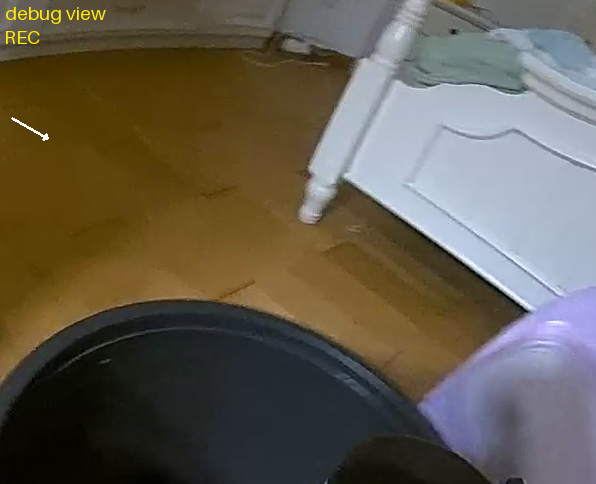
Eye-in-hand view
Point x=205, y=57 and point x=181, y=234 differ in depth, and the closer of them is point x=181, y=234.
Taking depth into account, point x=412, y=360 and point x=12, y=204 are 35.7 inches apart.
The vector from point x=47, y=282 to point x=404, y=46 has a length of 33.9 inches.
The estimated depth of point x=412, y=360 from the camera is 44.0 inches.
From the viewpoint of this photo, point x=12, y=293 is 35.3 inches away.
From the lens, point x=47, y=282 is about 37.4 inches away.
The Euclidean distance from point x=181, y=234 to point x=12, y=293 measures 16.0 inches.
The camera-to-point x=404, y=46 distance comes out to 46.7 inches.
